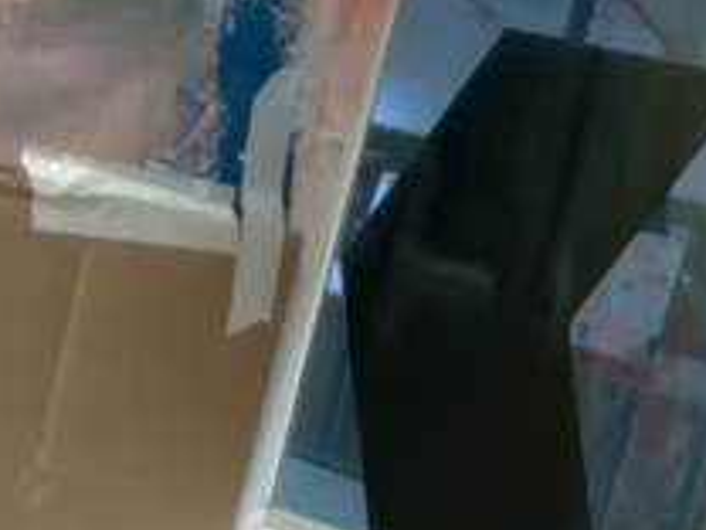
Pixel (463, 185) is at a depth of 90 cm.
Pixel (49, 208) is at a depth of 69 cm.
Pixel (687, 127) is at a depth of 81 cm.
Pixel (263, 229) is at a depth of 86 cm.
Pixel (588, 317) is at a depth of 83 cm.
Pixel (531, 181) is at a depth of 87 cm.
